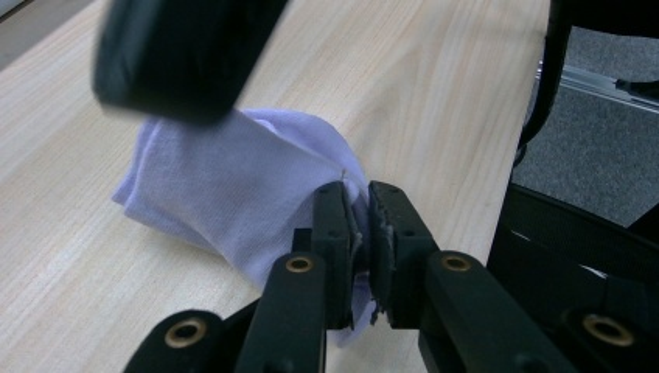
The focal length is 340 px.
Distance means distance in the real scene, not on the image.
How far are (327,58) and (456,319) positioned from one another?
0.15 metres

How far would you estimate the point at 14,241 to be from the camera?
129 mm

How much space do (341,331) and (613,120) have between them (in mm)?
960

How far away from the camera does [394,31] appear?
19.0cm

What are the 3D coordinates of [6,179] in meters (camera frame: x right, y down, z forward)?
(-0.136, -0.003, 0.141)

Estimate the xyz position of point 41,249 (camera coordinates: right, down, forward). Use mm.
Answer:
(-110, 24, 127)

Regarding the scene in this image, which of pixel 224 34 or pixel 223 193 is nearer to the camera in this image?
pixel 224 34

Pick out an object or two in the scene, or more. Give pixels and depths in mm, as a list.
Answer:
- cloth [233,187]: 97 mm

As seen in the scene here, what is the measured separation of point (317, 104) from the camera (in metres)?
0.16

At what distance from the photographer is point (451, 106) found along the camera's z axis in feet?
0.54

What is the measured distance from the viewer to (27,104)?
159mm

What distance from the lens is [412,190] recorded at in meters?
0.14

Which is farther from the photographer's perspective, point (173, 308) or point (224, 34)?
point (173, 308)

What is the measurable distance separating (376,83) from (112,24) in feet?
0.42

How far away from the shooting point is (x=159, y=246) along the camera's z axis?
0.13 metres

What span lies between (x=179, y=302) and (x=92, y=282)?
1.33 inches

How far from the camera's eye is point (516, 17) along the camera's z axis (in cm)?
19.9

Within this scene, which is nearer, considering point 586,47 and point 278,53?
point 278,53
